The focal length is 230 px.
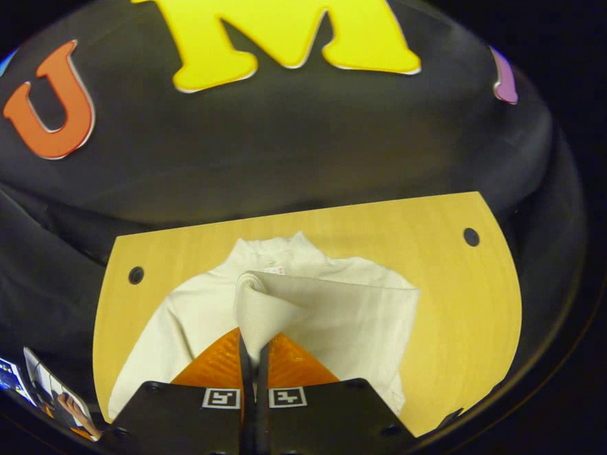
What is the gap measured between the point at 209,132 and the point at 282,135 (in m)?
0.14

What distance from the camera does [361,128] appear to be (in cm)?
38.0

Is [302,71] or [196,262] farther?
[196,262]

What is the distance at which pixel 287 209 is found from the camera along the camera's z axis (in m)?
0.57

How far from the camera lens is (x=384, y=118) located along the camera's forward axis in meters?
0.36

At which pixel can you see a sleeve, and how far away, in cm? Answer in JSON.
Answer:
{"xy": [260, 302], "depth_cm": 12.8}

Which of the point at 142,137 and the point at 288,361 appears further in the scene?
the point at 142,137

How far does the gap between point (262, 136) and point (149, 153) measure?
0.755 feet

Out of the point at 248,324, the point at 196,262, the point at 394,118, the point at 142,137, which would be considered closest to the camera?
the point at 248,324

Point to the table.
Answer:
[467, 302]

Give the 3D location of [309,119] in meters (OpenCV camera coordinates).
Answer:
(0.021, -0.219, 0.352)

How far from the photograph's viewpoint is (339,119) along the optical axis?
36.0 centimetres

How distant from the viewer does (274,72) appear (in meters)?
0.26

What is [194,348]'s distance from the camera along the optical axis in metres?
0.32

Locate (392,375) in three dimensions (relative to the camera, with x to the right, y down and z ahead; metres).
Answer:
(0.180, 0.286, 0.280)

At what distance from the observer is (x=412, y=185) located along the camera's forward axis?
0.55 meters

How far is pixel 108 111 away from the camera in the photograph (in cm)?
21.6

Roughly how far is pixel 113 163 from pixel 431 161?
0.75 m

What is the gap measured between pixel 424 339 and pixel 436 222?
1.039 feet
